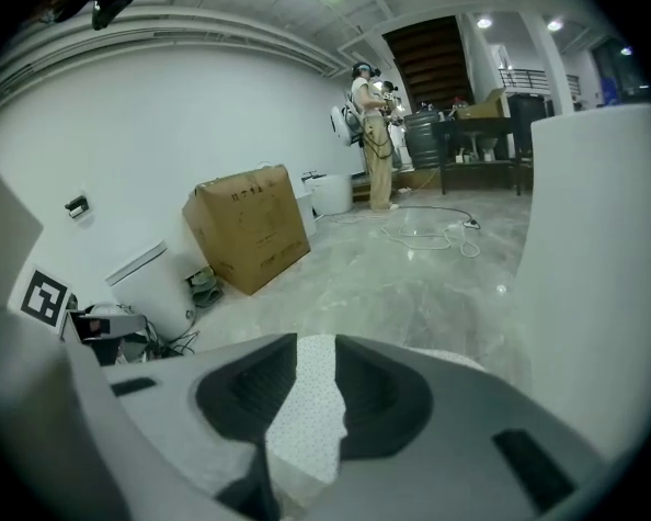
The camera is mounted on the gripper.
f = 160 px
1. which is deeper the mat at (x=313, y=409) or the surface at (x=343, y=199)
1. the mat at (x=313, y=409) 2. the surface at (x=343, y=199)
2
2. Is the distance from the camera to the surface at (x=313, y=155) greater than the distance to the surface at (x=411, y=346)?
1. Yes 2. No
1
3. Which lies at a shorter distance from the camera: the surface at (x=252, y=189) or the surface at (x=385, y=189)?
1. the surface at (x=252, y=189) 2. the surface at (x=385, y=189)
1
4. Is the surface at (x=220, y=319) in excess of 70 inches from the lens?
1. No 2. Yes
1
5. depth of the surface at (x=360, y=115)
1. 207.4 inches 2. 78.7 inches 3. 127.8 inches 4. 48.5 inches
4
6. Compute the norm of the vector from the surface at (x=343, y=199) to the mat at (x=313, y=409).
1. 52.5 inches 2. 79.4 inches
2
